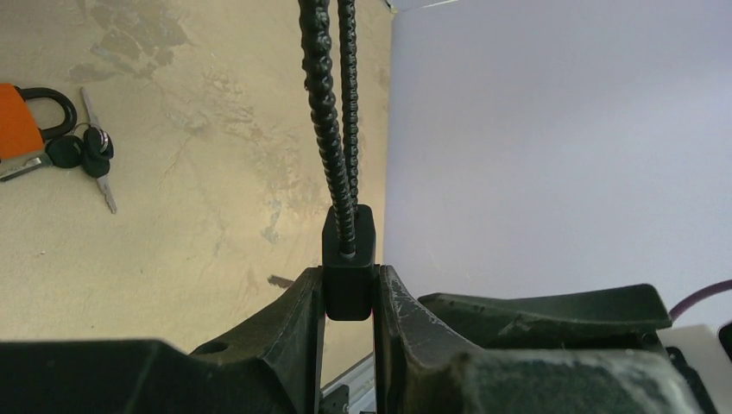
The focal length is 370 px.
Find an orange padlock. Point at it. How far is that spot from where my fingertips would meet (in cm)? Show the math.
Where the fingertips would meet: pixel (352, 273), depth ≈ 14.8 cm
Orange padlock: pixel (23, 138), depth ≈ 22.7 cm
Ahead = object depth - fingertip depth = 22.7 - 14.8 = 7.9 cm
Right of the fingertips ≈ -20.7 cm
Down from the fingertips ≈ -6.9 cm
Distance = √(ahead² + right² + down²) = √(7.9² + (-20.7)² + (-6.9)²) = 23.2 cm
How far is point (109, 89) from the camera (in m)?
0.29
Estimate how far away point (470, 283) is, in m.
0.74
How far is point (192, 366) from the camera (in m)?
0.04
